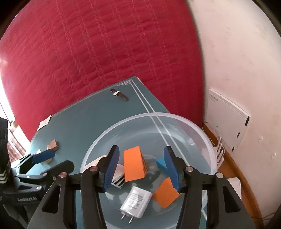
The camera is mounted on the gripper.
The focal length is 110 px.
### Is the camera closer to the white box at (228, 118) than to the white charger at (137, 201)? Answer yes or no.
No

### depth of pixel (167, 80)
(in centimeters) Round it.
Roughly 65 cm

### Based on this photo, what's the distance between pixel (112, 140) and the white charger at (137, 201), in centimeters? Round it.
Roughly 14 cm

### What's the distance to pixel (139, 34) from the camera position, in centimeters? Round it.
Roughly 47 cm

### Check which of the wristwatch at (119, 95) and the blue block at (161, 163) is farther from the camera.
The wristwatch

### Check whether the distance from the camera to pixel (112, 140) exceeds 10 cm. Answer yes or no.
Yes

